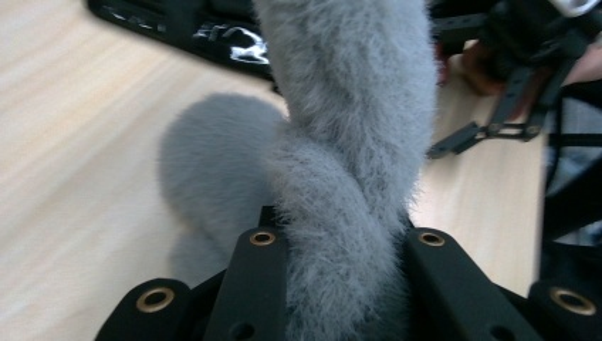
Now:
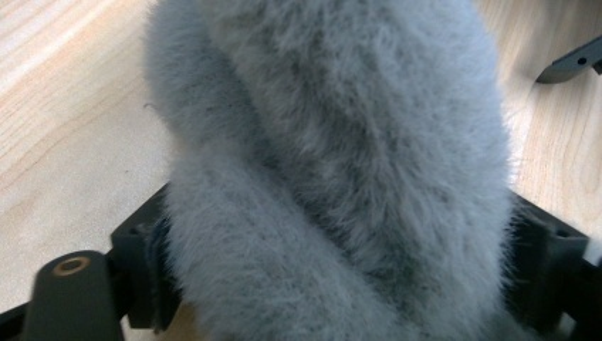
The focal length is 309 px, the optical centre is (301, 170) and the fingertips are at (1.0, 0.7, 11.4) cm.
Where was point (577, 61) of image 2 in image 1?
[439, 149]
